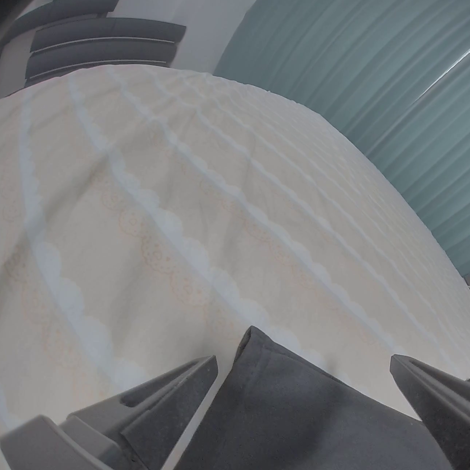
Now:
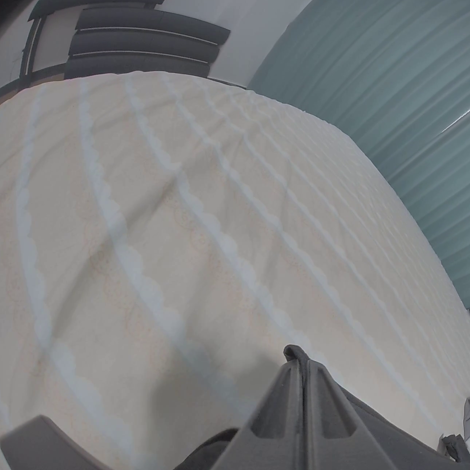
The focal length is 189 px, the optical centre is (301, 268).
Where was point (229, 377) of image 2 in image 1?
hidden
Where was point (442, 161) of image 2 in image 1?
[419, 130]
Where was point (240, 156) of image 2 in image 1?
[191, 130]
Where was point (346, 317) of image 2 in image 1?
[341, 299]
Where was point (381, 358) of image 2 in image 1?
[391, 343]
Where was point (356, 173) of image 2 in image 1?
[331, 147]
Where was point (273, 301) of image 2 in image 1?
[238, 290]
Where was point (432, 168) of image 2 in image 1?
[410, 138]
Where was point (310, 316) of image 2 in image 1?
[293, 303]
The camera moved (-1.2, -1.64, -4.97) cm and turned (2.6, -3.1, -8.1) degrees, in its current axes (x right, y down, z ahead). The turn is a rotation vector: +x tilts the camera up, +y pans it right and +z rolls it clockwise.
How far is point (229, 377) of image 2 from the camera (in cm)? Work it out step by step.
In image 1: hidden, so can't triangulate
Estimated depth ≈ 12.3 cm
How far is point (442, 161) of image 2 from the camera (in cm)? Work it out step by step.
In image 1: (419, 130)
Lens distortion: too large to triangulate
Estimated depth ≈ 93.3 cm
